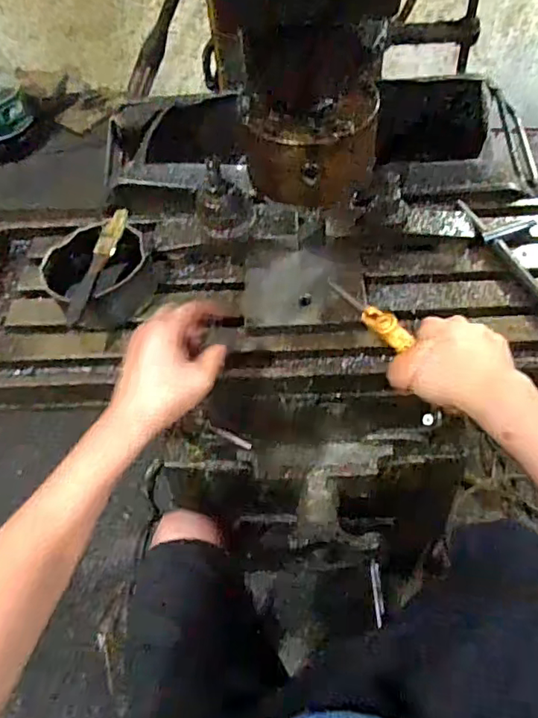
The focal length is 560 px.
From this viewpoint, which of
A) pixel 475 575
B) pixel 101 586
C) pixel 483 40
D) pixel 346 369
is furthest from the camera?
pixel 483 40

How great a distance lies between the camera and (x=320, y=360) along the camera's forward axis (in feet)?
1.95

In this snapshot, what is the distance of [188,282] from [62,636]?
0.96 metres

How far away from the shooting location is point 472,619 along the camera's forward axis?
0.60 meters

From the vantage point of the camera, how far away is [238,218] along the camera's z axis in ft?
1.94

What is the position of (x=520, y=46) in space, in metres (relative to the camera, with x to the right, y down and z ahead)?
(0.737, -0.914, 1.553)

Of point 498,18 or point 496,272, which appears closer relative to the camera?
point 496,272

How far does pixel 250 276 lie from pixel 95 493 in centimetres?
29.9

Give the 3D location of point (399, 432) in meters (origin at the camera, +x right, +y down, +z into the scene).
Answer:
(0.159, 0.088, 0.687)

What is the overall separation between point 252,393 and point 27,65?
5.330 ft

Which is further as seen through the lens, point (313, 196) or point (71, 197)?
point (71, 197)

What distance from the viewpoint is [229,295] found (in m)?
0.63

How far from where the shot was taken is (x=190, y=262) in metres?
0.66

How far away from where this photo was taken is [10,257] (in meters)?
0.71

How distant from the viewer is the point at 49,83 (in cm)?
151.0

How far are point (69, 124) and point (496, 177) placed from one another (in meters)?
1.27

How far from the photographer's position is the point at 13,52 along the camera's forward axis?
167.5 cm

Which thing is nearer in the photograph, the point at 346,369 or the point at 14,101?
the point at 346,369

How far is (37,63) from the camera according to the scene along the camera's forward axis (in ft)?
5.62

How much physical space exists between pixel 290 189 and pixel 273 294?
11.7 centimetres

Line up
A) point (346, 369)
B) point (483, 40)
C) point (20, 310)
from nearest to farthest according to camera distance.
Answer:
point (346, 369), point (20, 310), point (483, 40)

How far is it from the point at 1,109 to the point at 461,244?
1.26 meters

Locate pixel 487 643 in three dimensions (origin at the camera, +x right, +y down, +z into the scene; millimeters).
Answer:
(227, 292, 594)
